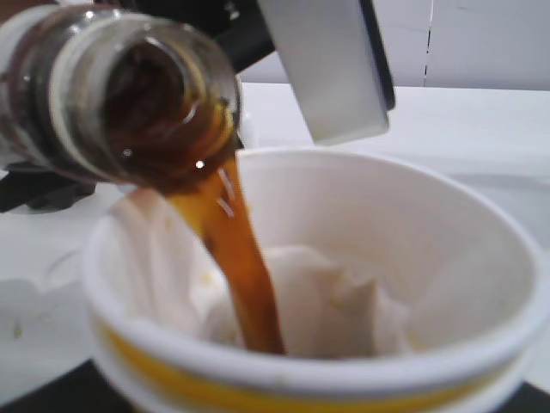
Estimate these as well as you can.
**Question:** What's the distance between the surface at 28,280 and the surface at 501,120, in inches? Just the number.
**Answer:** 17.4

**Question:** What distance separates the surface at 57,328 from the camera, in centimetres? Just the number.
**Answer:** 21.5

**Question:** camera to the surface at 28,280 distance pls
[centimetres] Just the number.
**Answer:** 25.2

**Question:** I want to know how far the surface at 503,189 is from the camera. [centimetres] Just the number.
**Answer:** 31.8

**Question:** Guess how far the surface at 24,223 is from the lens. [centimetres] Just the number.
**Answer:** 31.3

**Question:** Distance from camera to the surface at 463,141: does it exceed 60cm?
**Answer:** nope

